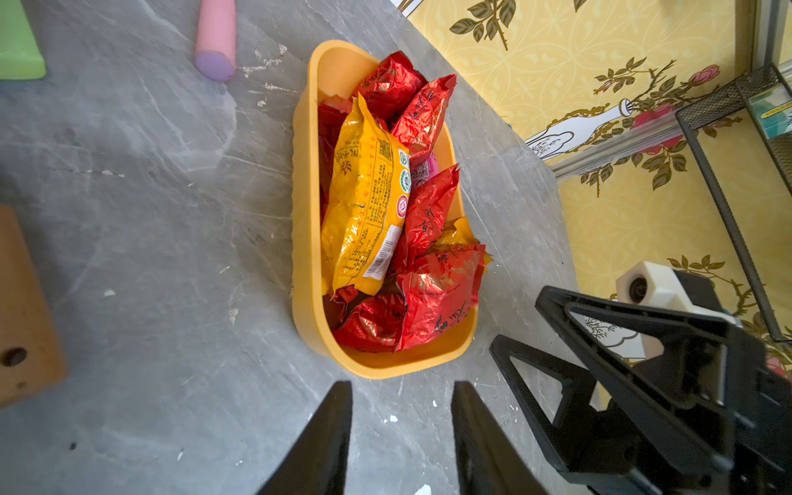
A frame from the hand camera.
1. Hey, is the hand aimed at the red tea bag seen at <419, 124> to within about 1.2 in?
no
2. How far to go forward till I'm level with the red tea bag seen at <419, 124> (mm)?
191
